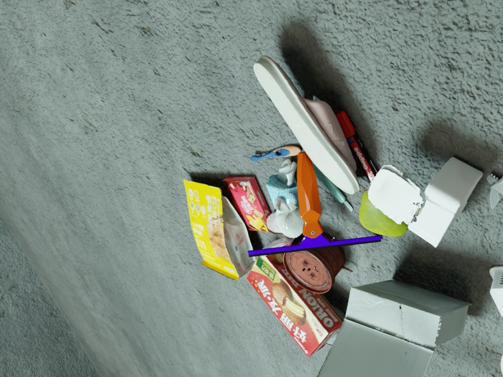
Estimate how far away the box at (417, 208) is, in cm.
76.2
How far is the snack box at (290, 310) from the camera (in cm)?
113.8
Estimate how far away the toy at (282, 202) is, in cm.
100.0
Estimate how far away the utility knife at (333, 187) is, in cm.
94.2
